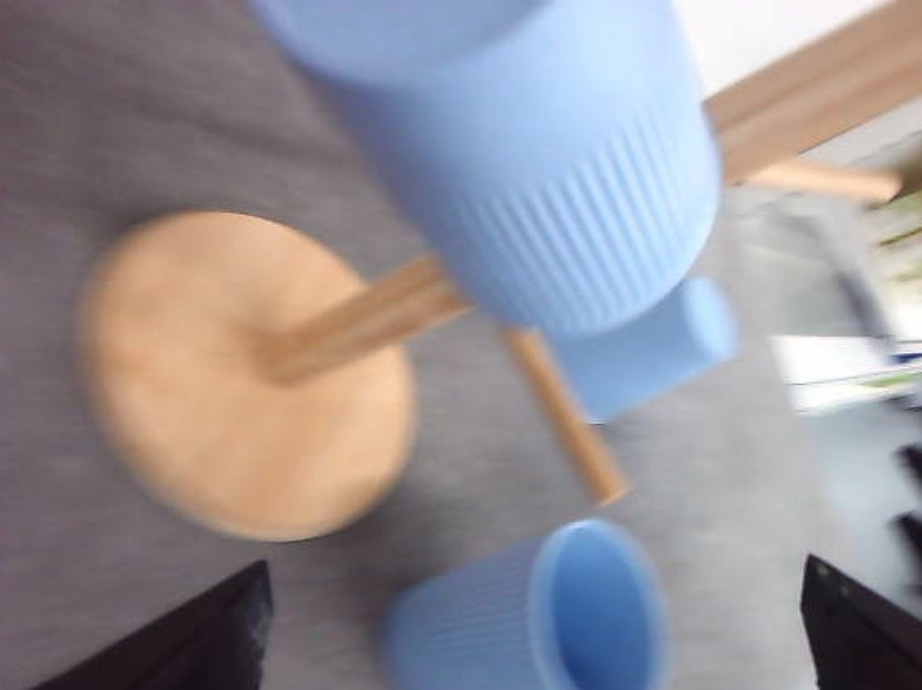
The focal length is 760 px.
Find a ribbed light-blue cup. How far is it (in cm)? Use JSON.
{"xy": [537, 665], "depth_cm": 26.7}
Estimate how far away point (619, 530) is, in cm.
53.1
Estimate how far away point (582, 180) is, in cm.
14.4
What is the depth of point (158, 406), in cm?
29.5
